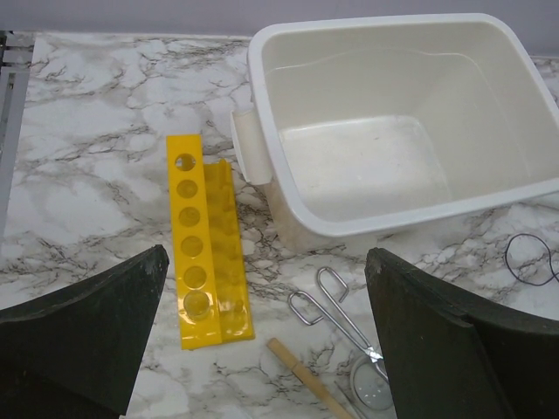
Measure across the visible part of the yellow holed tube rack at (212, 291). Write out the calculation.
True span ≈ 22.6 cm
Edge pixels: (196, 134), (218, 343)
Apparent span = √((218 - 196)² + (343 - 134)²) = 210 px
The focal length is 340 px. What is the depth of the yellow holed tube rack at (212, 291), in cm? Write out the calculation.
Depth = focal length · true span / apparent span = 340 · 22.6 / 210 = 36.6 cm
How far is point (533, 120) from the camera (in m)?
0.394
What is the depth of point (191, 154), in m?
0.381
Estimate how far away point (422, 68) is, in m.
0.439
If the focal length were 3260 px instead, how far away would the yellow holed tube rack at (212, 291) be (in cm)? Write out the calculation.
Depth = focal length · true span / apparent span = 3260 · 22.6 / 210 = 350.8 cm
